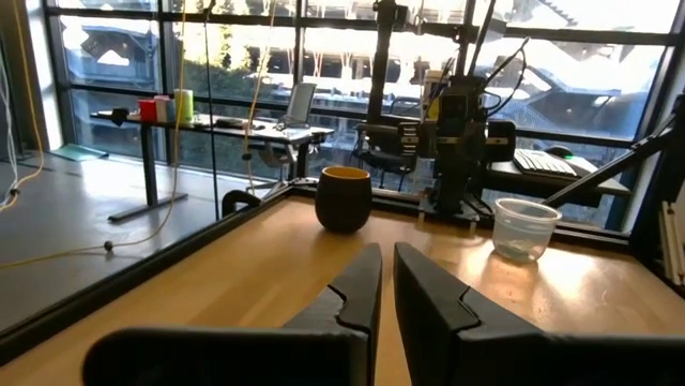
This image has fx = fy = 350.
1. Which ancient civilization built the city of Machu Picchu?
Machu Picchu was built by the Inca.
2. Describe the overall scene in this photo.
A robot gripper points out over a light wooden table in a room with large windows. Some containers and another robot arm are near the far edge of the table. Behind it are desks with various items on them, and yellow cables hang down on the left.
3. For this image, is the camera closer to the yellow mug at (343, 198) or not, when compared with pixel (230, 33)?
yes
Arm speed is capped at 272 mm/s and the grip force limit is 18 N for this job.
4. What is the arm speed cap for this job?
The arm speed is capped at 272 mm/s.
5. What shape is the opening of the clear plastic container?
The opening of the clear container is round.
6. Along the viewing direction, how far away is pixel (629, 107) (centimeters)?
293
7. I'd like the distance from the camera to pixel (249, 92). In centimeters, please.
352
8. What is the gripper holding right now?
Nothing.
